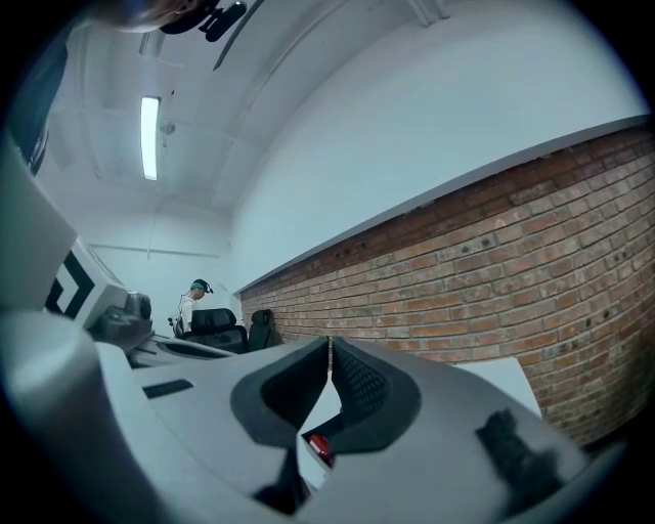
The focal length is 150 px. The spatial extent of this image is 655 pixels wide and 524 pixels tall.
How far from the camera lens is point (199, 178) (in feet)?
6.48

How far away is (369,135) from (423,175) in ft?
1.30

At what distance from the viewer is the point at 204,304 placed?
216.3 cm

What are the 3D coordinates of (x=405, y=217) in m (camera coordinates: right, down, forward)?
(0.357, -0.205, 0.675)

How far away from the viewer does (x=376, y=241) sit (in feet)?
2.57

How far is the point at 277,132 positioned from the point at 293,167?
99.5 centimetres

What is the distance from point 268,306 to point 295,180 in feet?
4.31

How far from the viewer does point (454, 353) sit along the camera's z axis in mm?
469

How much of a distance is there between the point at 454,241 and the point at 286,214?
1112 millimetres

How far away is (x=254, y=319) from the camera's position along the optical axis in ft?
5.09

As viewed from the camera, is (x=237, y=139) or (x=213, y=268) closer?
(x=237, y=139)

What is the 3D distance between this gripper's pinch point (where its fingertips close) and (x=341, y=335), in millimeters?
878

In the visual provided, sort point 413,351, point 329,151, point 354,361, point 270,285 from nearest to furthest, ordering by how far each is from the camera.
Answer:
point 354,361, point 413,351, point 329,151, point 270,285

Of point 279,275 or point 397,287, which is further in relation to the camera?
point 279,275

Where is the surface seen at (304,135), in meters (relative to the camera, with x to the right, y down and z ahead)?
(-0.224, -1.093, 1.125)

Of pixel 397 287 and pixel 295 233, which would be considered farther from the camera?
pixel 295 233

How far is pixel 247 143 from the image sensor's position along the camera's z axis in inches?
64.53

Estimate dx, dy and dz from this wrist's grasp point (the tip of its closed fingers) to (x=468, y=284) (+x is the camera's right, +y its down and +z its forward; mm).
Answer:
(538, 36, 370)

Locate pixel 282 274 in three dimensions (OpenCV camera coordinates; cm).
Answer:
(-44.7, 13.2, 142.8)

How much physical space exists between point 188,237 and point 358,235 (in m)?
3.10

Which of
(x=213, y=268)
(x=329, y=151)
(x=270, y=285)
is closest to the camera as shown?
(x=329, y=151)

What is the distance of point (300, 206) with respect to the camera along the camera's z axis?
104.5 cm

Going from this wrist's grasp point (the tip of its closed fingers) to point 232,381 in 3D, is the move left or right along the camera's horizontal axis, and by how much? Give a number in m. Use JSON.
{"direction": "left", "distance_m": 0.030}

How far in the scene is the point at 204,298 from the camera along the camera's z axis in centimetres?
219.6

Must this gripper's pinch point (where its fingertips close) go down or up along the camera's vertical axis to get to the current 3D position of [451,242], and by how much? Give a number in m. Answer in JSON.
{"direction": "up", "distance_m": 0.130}

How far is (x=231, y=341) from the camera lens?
1012 millimetres

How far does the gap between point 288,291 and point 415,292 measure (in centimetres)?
104.5
